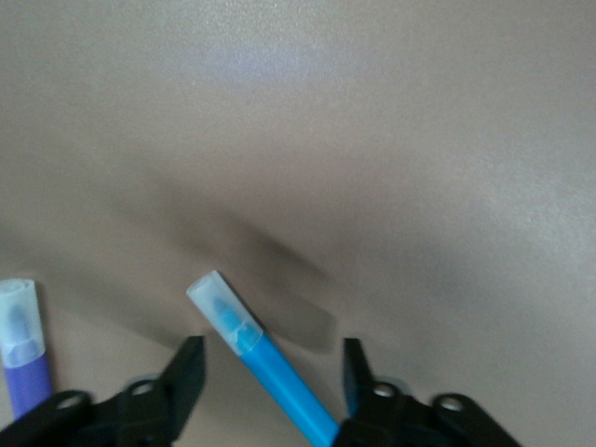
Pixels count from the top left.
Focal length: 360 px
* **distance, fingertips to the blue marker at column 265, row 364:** 0.7cm
